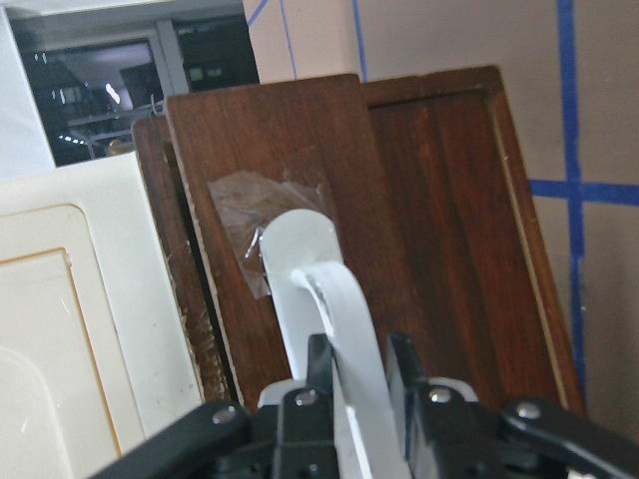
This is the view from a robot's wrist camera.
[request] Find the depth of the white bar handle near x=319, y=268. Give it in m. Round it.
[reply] Around 0.16 m
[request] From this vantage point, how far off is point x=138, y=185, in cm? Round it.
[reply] Around 22 cm
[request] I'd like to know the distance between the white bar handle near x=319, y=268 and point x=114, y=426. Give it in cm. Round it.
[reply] Around 14 cm
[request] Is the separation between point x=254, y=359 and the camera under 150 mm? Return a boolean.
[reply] False
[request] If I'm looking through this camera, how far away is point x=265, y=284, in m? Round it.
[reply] Around 0.19 m
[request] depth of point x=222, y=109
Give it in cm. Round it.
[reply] Around 20 cm
